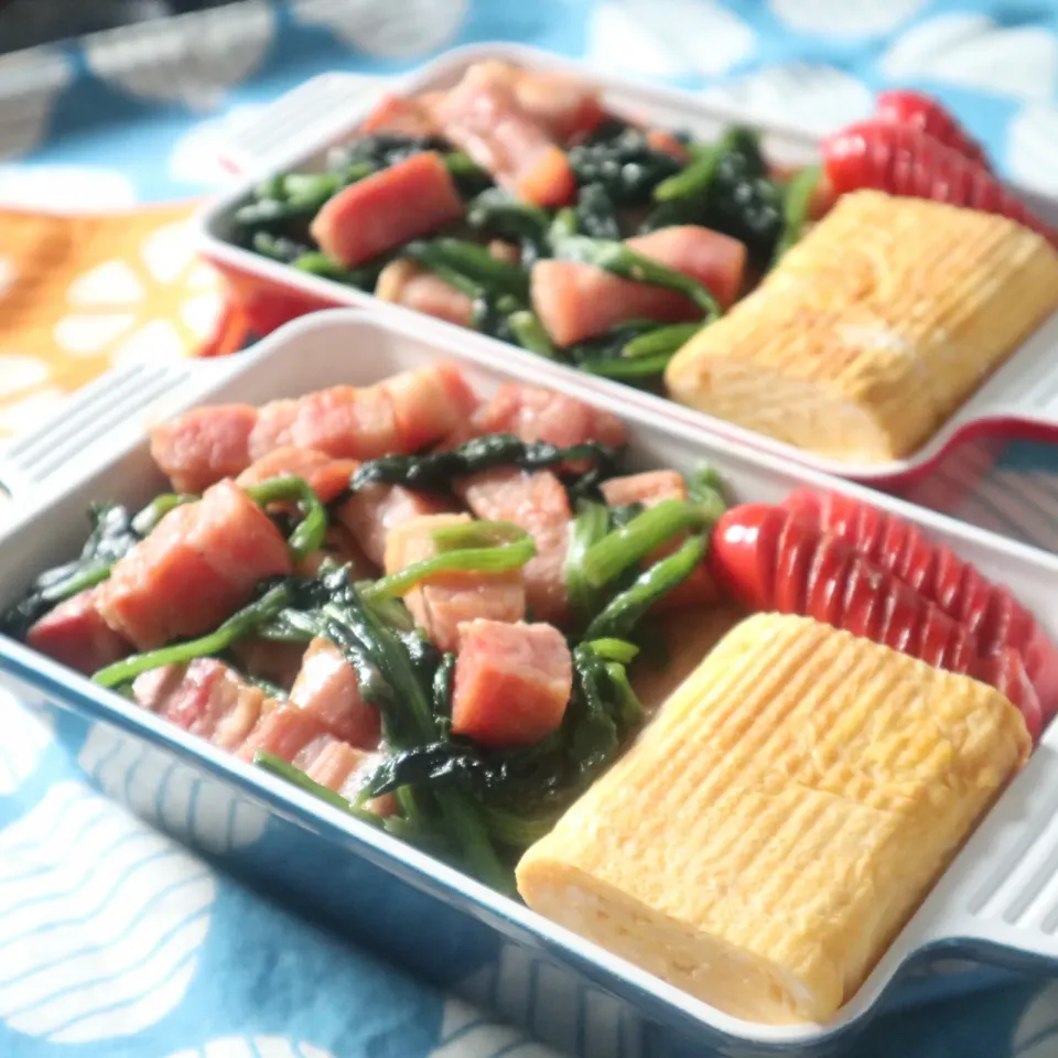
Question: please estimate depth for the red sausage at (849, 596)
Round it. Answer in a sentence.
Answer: From the look of it, the red sausage at (849, 596) is 18 inches from the camera.

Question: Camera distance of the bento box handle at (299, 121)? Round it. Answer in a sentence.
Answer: Looking through the camera, the bento box handle at (299, 121) is about 25 inches away.

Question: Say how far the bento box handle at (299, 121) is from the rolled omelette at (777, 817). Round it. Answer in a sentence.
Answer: The vector from the bento box handle at (299, 121) to the rolled omelette at (777, 817) has a length of 12 inches.

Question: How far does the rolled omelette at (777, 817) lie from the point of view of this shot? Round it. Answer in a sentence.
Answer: The photo places the rolled omelette at (777, 817) at a depth of 16 inches.

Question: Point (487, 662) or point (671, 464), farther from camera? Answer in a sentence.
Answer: Of point (487, 662) and point (671, 464), the more distant from the viewpoint is point (671, 464).

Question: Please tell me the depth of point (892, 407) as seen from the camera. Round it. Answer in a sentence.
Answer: In camera coordinates, point (892, 407) has a depth of 20 inches.

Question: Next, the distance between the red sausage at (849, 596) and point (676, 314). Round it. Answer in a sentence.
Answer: The Euclidean distance from the red sausage at (849, 596) to point (676, 314) measures 5 inches.

